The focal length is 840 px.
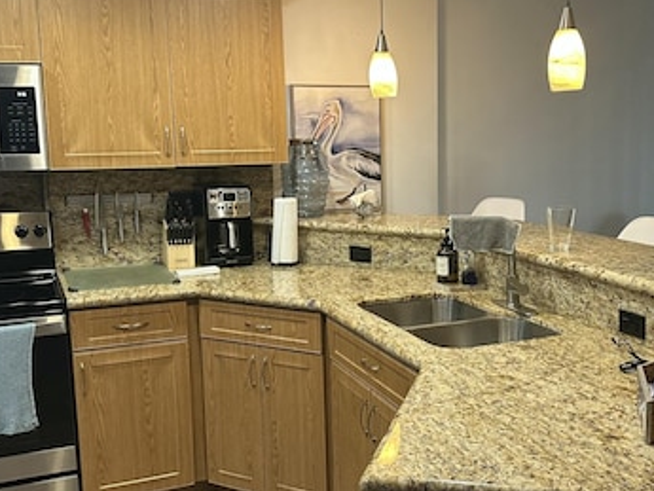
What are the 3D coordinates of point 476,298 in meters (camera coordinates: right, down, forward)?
(0.55, 0.20, 3.06)

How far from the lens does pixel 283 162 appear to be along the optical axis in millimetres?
3866

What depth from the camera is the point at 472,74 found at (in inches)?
188

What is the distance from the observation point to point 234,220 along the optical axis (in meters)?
3.80

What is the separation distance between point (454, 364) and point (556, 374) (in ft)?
0.89

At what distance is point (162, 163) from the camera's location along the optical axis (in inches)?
145

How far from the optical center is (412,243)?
3544mm

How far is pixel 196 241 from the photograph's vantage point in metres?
3.89

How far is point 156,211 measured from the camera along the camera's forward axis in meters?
3.97

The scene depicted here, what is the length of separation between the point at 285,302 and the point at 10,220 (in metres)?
1.31

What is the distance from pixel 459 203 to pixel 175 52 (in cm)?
194

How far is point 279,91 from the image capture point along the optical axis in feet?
12.5

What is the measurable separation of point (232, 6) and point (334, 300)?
144cm

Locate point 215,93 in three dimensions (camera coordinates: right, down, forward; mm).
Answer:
(-475, -654, 3713)

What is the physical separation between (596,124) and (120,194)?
2.99 meters

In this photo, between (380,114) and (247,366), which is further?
(380,114)

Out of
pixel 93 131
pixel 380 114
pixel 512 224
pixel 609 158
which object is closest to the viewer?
pixel 512 224

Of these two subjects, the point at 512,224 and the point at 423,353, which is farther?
the point at 512,224

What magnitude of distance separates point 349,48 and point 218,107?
85 cm

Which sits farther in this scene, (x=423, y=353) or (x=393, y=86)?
(x=393, y=86)

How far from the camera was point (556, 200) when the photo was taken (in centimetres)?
514

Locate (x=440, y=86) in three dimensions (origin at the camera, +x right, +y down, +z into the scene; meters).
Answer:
(0.63, -0.88, 4.63)

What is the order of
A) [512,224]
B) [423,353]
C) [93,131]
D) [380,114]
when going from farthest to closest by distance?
1. [380,114]
2. [93,131]
3. [512,224]
4. [423,353]
